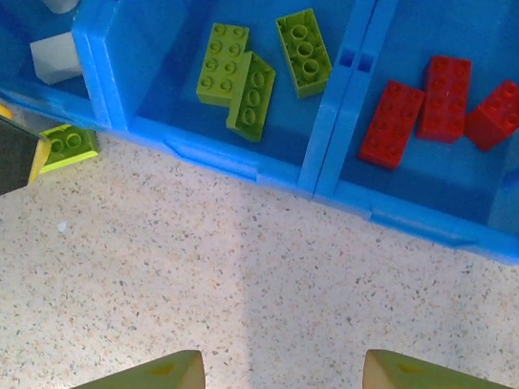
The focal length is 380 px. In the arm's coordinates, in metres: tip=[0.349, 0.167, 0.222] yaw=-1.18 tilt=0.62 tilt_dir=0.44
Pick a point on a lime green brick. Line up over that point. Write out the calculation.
Lime green brick: pixel (307, 56)
Spot straight below the gripper: (292, 314)
Gap right in the picture: about 0.015 m
Gap up in the picture: about 0.202 m
Picture right, in the arm's axes = (cos(yaw), sin(yaw)) = (cos(-1.18), sin(-1.18)) = (0.381, -0.925)
Picture up, in the arm's axes = (-sin(yaw), cos(yaw)) = (0.925, 0.381)
Move = gap right * picture right + gap up * picture up = 0.015 * (0.381, -0.925) + 0.202 * (0.925, 0.381) = (0.193, 0.063) m
Goal = tip + move = (0.349, 0.167) + (0.193, 0.063) = (0.542, 0.230) m
Distance to move = sqrt(0.193^2 + 0.063^2) = 0.203 m
Lined up already (within 0.02 m)? 0.203 >= 0.02, so no
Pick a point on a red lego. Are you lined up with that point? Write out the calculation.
Red lego: pixel (392, 126)
Spot straight below the gripper: (292, 314)
Gap right in the picture: about 0.080 m
Gap up in the picture: about 0.143 m
Picture right, in the arm's axes = (cos(yaw), sin(yaw)) = (cos(-1.18), sin(-1.18)) = (0.381, -0.925)
Picture up, in the arm's axes = (-sin(yaw), cos(yaw)) = (0.925, 0.381)
Move = gap right * picture right + gap up * picture up = 0.080 * (0.381, -0.925) + 0.143 * (0.925, 0.381) = (0.163, -0.020) m
Goal = tip + move = (0.349, 0.167) + (0.163, -0.020) = (0.512, 0.147) m
Distance to move = sqrt(0.163^2 + (-0.020)^2) = 0.164 m
Lined up (within 0.02 m)? 0.164 >= 0.02, so no
